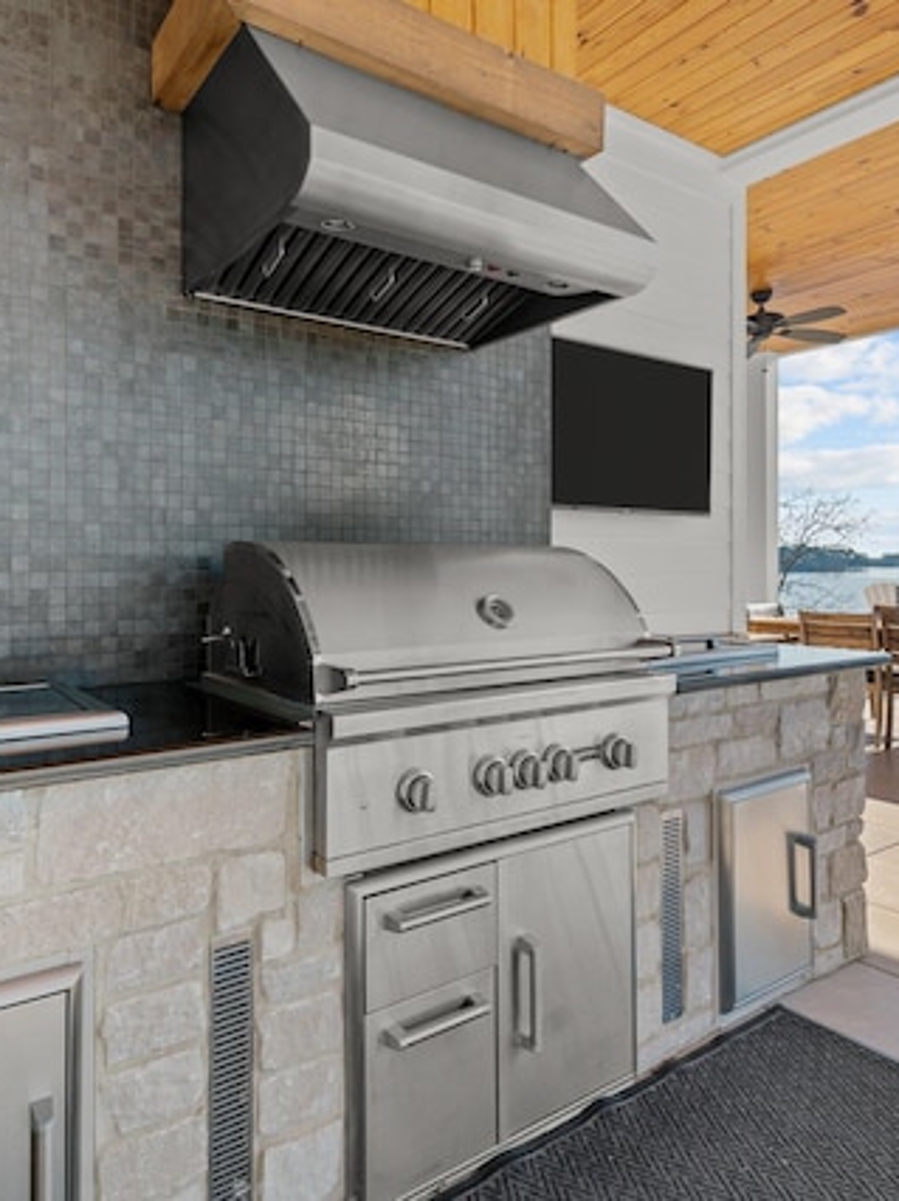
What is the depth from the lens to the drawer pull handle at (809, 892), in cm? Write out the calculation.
Opposite edges: (801, 831), (801, 919)
Physical size across the line of sight ≈ 25.7 cm
Size in the image = 919 - 831 = 88 px
Focal length ≈ 770 px
Depth = focal length * physical size / size in the image = 770 * 25.7 / 88 = 224.9 cm
